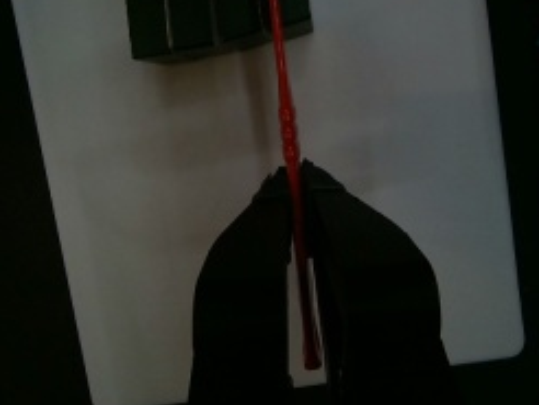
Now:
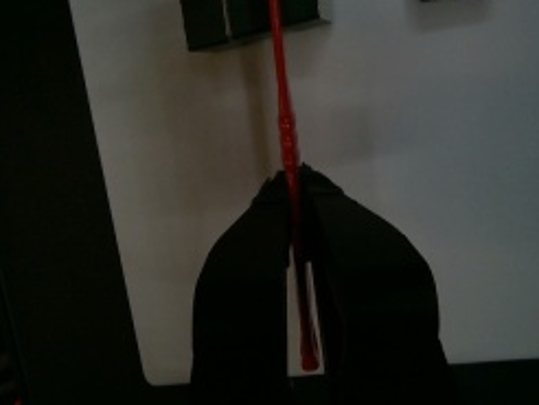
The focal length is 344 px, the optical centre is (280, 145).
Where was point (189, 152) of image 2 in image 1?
[136, 163]
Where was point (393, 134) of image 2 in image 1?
[335, 136]
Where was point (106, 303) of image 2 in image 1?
[53, 326]
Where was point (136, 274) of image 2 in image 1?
[84, 293]
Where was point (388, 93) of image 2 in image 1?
[329, 95]
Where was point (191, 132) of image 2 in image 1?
[137, 143]
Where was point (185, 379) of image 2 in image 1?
out of view
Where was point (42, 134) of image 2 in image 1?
out of view
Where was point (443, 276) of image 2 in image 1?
hidden
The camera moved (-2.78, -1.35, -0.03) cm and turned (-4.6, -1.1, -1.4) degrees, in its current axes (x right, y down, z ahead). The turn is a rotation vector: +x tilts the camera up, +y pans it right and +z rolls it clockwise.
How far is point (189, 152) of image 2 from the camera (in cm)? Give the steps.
In image 1: (136, 163)
Lens distortion: small
With the camera's turn undone = (136, 163) rotated by (4.6, 1.1, 1.4) degrees = (144, 132)
Disparity in x = 144 - 189 = -45 px
Pixels from centre = 144 - 280 = -136 px
Depth = (focal length * move right - pixels from centre * move ahead) / disparity = (344 * (-2.78) - (-136) * (-0.03)) / (-45) = (-956.32 - 4.08) / (-45) = -960.4 / (-45) = 21.3 cm
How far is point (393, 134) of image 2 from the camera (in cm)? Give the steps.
In image 1: (335, 136)
Lens distortion: small
With the camera's turn undone = (335, 136) rotated by (4.6, 1.1, 1.4) degrees = (343, 110)
Disparity in x = 343 - 393 = -50 px
Pixels from centre = 343 - 280 = 63 px
Depth = (focal length * move right - pixels from centre * move ahead) / disparity = (344 * (-2.78) - 63 * (-0.03)) / (-50) = (-956.32 - (-1.89)) / (-50) = -954.43 / (-50) = 19.1 cm
